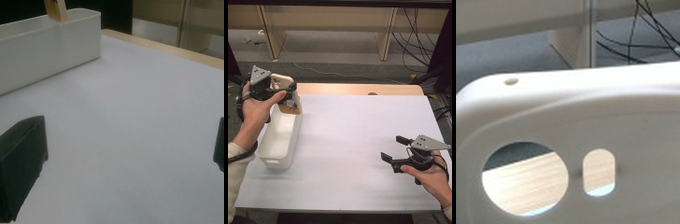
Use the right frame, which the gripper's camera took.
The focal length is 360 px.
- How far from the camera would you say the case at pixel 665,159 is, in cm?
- 7.9 centimetres.
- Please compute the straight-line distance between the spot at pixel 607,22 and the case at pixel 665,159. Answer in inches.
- 97.2 inches.
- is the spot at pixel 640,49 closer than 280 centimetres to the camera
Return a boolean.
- True
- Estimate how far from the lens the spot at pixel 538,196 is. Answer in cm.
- 41.6 centimetres.
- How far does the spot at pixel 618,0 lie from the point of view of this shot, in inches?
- 66.8 inches.
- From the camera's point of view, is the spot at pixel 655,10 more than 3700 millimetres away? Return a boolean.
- False
